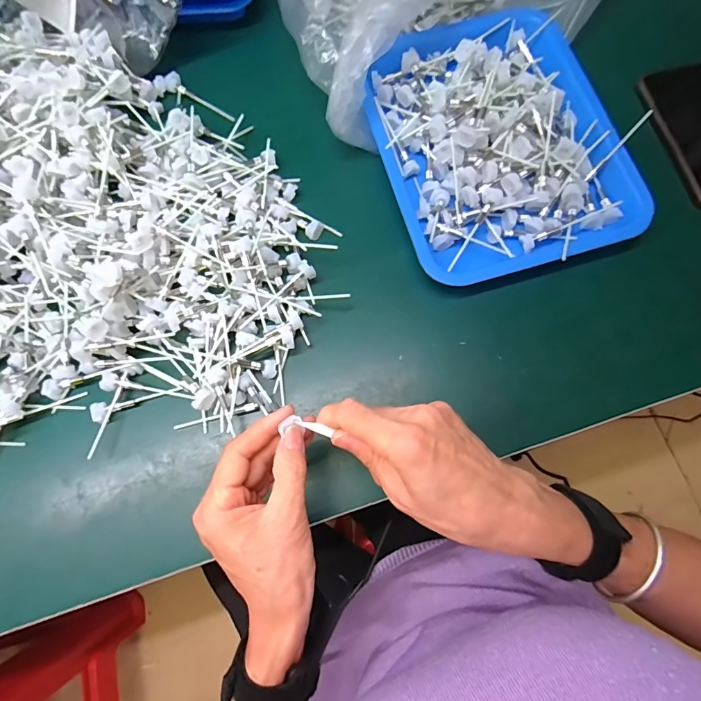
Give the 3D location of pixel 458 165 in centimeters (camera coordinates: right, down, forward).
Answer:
(10.1, -17.4, 39.3)

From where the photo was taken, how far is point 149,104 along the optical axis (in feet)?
1.47

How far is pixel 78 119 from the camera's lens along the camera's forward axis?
1.276 ft

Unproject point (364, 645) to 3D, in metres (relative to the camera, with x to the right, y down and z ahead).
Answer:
(0.012, 0.261, 0.361)

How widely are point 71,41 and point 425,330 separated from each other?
50.4 centimetres

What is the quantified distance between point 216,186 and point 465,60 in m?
0.27

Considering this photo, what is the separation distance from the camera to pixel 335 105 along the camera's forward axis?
1.269ft

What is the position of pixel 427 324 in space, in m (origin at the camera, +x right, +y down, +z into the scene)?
(0.072, -0.024, 0.386)

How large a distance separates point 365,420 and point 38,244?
1.120 ft

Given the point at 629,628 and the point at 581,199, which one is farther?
the point at 581,199

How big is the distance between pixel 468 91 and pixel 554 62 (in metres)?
0.12

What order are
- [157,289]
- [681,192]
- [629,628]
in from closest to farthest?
1. [629,628]
2. [157,289]
3. [681,192]

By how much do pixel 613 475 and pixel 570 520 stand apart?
1.17m

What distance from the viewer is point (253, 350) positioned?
361 millimetres

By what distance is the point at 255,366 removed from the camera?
0.36 metres

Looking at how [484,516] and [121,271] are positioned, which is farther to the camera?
[121,271]

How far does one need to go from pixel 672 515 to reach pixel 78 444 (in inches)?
55.38

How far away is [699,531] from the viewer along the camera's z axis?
1100 mm

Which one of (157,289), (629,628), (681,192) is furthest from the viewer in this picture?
(681,192)

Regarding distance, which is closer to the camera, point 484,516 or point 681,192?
point 484,516

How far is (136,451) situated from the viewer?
363 mm

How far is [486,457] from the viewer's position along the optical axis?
0.846 feet

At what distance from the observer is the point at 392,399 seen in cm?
37.0
